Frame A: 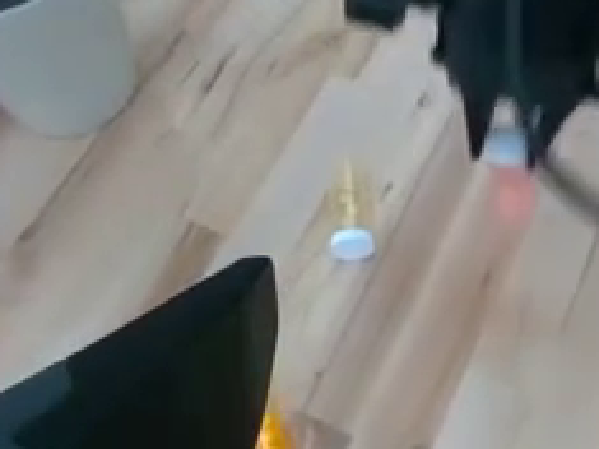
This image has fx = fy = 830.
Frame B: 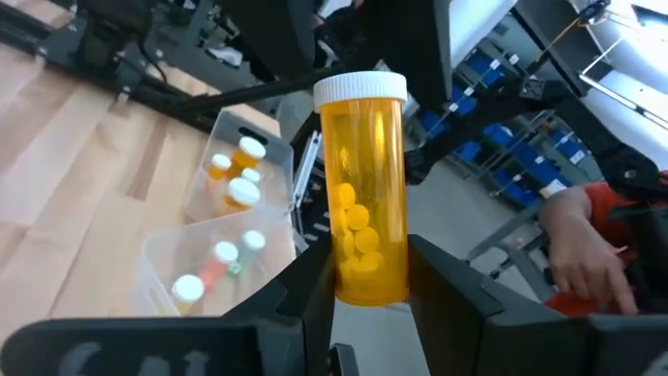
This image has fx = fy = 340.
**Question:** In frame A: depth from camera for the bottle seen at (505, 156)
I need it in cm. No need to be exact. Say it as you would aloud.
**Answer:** Forty-five centimetres.

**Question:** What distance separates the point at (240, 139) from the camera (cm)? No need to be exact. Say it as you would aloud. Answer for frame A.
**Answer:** Sixty centimetres.

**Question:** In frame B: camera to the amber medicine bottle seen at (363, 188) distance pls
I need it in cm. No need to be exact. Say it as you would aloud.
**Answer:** Nine centimetres.

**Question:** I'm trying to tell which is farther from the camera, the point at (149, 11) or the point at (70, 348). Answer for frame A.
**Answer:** The point at (149, 11).

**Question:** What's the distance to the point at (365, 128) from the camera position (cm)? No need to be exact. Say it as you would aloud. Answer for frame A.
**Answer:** Fifty-eight centimetres.

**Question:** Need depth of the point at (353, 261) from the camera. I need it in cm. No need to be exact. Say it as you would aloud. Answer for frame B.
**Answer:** Ten centimetres.

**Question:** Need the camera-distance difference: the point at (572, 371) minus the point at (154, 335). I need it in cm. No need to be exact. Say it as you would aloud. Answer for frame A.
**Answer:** Thirty-nine centimetres.

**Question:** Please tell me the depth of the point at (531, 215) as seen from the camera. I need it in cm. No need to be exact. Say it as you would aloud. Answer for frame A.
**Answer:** Fifty-three centimetres.

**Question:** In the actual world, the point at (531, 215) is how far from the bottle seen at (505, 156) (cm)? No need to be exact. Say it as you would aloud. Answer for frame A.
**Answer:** Nine centimetres.

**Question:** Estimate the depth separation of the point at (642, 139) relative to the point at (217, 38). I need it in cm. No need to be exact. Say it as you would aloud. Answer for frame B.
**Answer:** Two hundred twelve centimetres.

